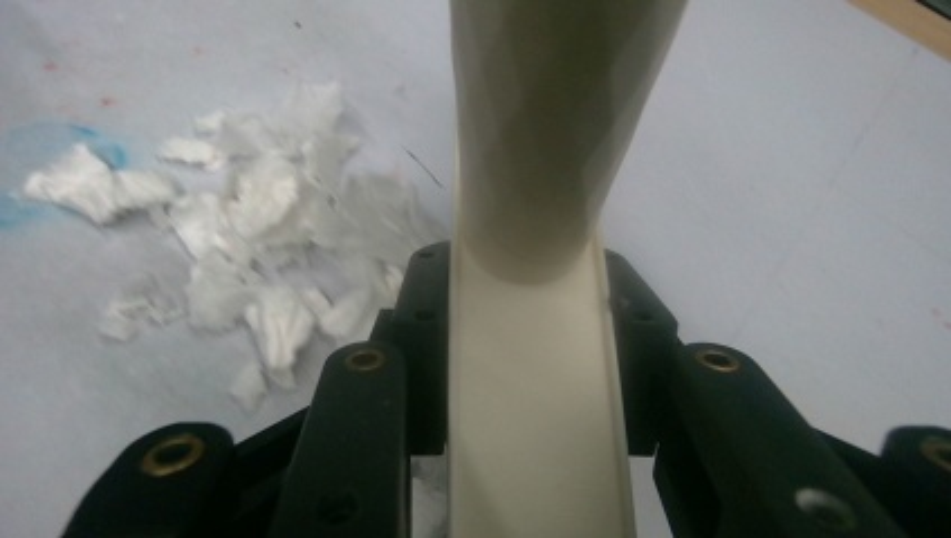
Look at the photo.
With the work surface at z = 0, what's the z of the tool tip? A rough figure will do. around 0.06m
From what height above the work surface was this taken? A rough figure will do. around 0.16m
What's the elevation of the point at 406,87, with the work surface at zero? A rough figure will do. around 0.00m
